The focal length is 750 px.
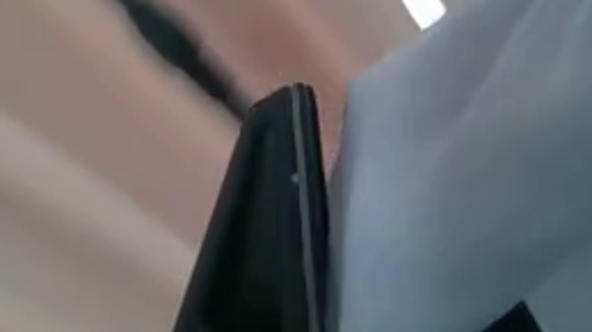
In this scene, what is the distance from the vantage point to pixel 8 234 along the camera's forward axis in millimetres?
807

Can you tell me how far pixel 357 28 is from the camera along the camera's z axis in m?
0.753

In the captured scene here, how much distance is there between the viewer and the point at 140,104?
737mm

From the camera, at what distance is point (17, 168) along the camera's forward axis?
744 mm

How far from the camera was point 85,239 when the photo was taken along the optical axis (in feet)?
2.758

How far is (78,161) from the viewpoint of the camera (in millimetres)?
765

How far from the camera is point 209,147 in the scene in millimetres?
811

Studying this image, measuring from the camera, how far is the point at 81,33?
2.167ft
